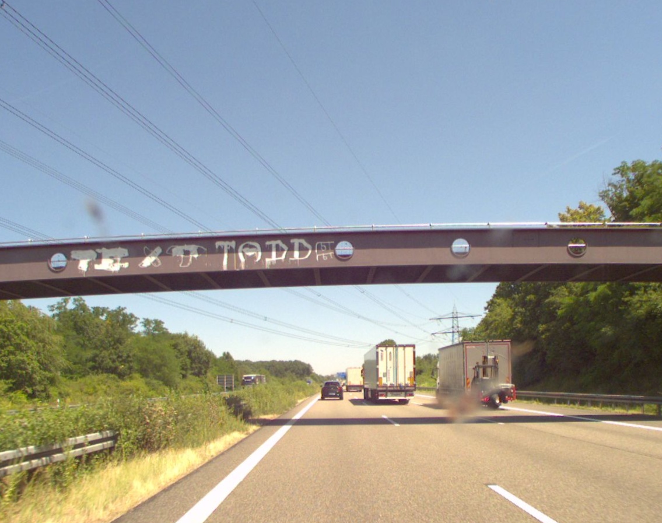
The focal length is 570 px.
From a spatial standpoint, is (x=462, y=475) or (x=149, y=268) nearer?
(x=462, y=475)

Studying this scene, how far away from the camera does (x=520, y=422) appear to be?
2003cm

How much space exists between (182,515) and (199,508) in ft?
0.90

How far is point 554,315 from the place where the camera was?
47753mm

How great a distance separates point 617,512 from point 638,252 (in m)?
15.9

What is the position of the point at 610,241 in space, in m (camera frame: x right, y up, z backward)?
(9.53, 0.59, -19.98)

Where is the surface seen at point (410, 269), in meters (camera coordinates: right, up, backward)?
(2.85, -0.35, -20.61)

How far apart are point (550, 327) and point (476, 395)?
18990 millimetres

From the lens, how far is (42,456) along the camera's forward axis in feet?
24.6

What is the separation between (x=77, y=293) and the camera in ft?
75.0

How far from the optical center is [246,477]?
882 cm

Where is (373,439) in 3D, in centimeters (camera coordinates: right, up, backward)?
(115, -471, -1468)

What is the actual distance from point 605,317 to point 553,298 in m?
4.79

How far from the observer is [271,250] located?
65.6 ft

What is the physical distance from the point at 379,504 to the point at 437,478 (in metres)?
2.01

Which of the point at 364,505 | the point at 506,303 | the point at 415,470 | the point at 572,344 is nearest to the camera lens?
the point at 364,505

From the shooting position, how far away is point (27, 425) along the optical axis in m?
7.50

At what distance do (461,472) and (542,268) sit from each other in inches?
521

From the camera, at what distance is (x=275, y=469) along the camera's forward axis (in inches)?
377

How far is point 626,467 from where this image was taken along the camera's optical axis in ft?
30.5

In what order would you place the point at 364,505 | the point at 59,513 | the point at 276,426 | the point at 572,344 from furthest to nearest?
the point at 572,344 > the point at 276,426 > the point at 364,505 > the point at 59,513

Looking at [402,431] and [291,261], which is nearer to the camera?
[402,431]

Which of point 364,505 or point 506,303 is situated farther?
point 506,303
